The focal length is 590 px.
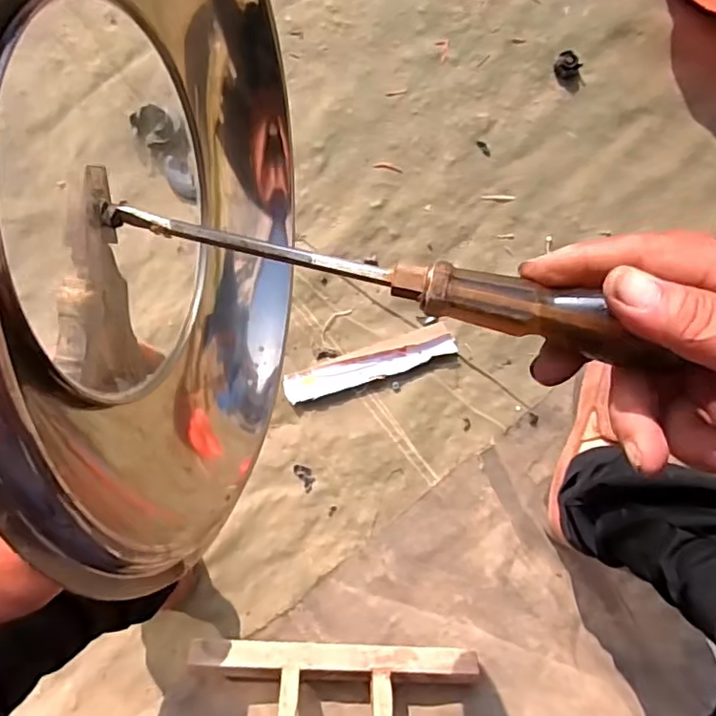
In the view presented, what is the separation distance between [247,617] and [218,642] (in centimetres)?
4.1

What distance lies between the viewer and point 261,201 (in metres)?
0.323

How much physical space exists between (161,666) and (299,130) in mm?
645

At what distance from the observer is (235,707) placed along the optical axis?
69.2 cm

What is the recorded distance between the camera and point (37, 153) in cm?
63.6

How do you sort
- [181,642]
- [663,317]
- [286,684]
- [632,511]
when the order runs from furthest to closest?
[181,642], [286,684], [632,511], [663,317]

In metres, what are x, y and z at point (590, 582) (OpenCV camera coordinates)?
(0.275, 0.266, 0.715)

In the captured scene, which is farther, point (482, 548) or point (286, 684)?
point (482, 548)

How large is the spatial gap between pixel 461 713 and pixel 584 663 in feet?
0.510

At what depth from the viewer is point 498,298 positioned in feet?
0.744

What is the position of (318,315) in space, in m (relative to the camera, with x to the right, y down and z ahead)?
(-0.048, -0.052, 0.704)

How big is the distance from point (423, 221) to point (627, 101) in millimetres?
285

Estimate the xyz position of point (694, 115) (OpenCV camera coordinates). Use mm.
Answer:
(422, -305, 728)

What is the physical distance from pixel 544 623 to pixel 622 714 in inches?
5.64

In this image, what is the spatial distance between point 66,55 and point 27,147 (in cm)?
10.9

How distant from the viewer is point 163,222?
24.0cm

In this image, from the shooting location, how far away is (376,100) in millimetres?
688

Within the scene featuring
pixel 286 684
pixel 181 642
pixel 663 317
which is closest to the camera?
pixel 663 317

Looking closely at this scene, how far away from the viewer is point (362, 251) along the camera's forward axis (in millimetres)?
692

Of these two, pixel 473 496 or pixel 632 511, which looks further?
pixel 473 496

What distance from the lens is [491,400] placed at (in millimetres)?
707

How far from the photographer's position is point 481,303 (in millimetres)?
227

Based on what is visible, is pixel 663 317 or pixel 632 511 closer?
pixel 663 317
